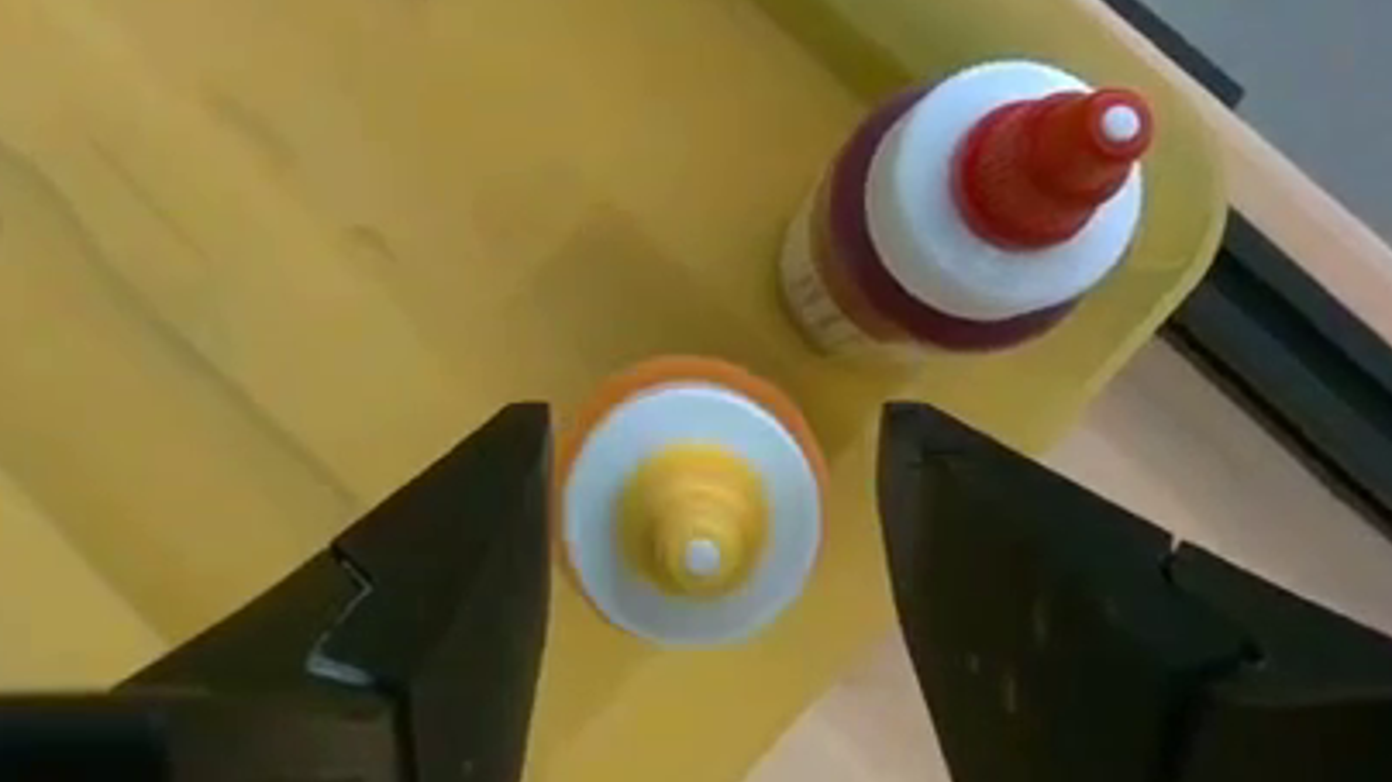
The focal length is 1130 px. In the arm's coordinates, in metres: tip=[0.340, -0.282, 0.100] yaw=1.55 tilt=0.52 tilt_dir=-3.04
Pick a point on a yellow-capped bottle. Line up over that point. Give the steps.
Yellow-capped bottle: at (697, 515)
Spot straight below the gripper: (735, 461)
Gap right in the picture ≈ -0.004 m
Gap up in the picture ≈ -0.005 m
Picture right, in the arm's axes = (cos(yaw), sin(yaw)) = (cos(1.55), sin(1.55)) = (0.021, 1.000)
Picture up, in the arm's axes = (-sin(yaw), cos(yaw)) = (-1.000, 0.021)
Move = gap right × picture right + gap up × picture up = -0.004 × (0.021, 1.000) + (-0.005) × (-1.000, 0.021) = (0.005, -0.004) m
Goal = tip + move = (0.340, -0.282) + (0.005, -0.004) = (0.345, -0.286) m
Length of the move = √(0.005² + (-0.004)²) = 0.006 m
Lined up to begin with (within 0.02 m)? 0.006 < 0.02, so yes
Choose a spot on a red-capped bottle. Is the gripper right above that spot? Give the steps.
Red-capped bottle: at (983, 215)
Spot straight below the gripper: (735, 461)
Gap right in the picture ≈ 0.026 m
Gap up in the picture ≈ 0.026 m
Picture right, in the arm's axes = (cos(yaw), sin(yaw)) = (cos(1.55), sin(1.55)) = (0.021, 1.000)
Picture up, in the arm's axes = (-sin(yaw), cos(yaw)) = (-1.000, 0.021)
Move = gap right × picture right + gap up × picture up = 0.026 × (0.021, 1.000) + 0.026 × (-1.000, 0.021) = (-0.025, 0.027) m
Goal = tip + move = (0.340, -0.282) + (-0.025, 0.027) = (0.315, -0.255) m
Length of the move = √((-0.025)² + 0.027²) = 0.037 m
Lined up (within 0.02 m)? 0.037 ≥ 0.02, so no
